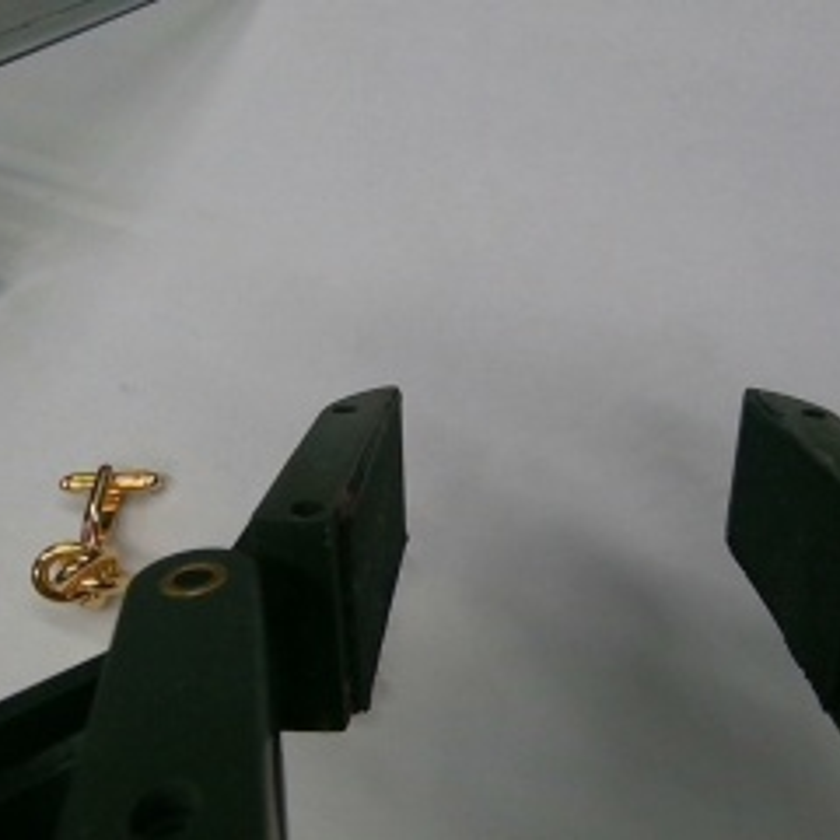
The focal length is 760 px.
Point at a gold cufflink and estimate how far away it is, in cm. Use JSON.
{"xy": [78, 575], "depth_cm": 12.2}
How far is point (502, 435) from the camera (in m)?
0.140
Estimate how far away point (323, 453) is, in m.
0.084
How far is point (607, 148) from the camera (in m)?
0.172
